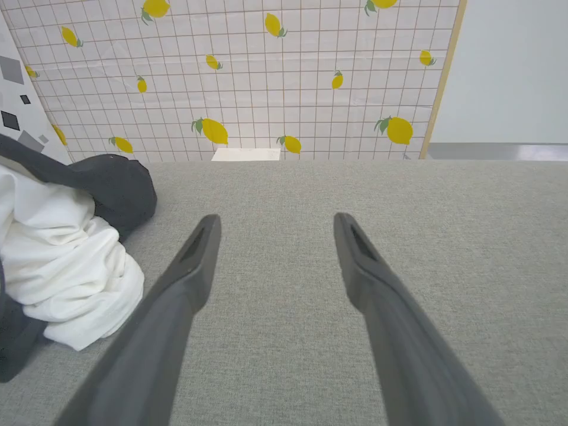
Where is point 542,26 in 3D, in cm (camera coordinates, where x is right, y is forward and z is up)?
(80.3, 88.1, 57.7)

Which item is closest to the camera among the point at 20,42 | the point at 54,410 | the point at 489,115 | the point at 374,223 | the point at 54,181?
the point at 54,410

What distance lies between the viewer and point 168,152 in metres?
0.992

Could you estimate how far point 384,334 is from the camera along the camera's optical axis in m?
0.070

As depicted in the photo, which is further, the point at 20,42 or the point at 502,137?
the point at 502,137

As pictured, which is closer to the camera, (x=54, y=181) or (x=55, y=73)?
(x=54, y=181)

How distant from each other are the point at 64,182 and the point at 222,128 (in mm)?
751

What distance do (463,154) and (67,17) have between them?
1.410m

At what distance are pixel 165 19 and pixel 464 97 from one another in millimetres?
999

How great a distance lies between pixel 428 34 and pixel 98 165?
2.775ft

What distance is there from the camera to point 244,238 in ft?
0.985

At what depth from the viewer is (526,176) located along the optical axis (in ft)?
1.302

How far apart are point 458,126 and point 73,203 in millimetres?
1224

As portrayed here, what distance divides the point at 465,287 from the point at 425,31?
752 millimetres

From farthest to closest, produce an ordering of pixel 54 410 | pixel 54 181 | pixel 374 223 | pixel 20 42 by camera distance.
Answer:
1. pixel 20 42
2. pixel 374 223
3. pixel 54 181
4. pixel 54 410

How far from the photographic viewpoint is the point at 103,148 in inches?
38.86

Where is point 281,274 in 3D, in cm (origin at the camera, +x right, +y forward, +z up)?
(-0.3, 26.3, -5.5)

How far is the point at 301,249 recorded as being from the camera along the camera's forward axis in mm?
286

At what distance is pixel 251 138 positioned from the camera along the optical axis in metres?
0.946

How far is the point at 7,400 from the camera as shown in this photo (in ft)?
0.612

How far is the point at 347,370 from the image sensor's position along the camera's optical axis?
0.201 m

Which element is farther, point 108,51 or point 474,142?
point 474,142

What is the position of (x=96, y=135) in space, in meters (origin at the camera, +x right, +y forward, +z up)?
(-0.659, 0.958, 0.272)
